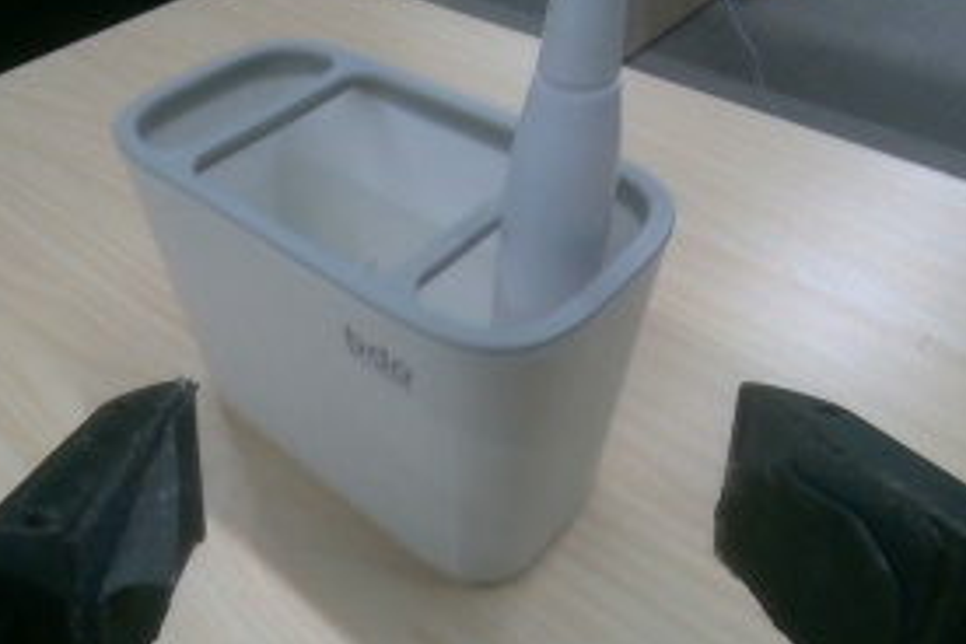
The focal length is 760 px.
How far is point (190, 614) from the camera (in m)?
0.239
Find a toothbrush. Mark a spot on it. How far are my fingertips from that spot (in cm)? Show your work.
Where the fingertips would meet: pixel (450, 418), depth: about 11.2 cm
Toothbrush: pixel (565, 148), depth: about 14.8 cm
Ahead = object depth - fingertip depth = 14.8 - 11.2 = 3.6 cm
Right of the fingertips: about 2.5 cm
Down from the fingertips: about -5.0 cm
Distance = sqrt(ahead^2 + right^2 + down^2) = sqrt(3.6^2 + 2.5^2 + (-5.0)^2) = 6.6 cm
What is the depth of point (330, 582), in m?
0.244
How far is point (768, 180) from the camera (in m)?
0.380
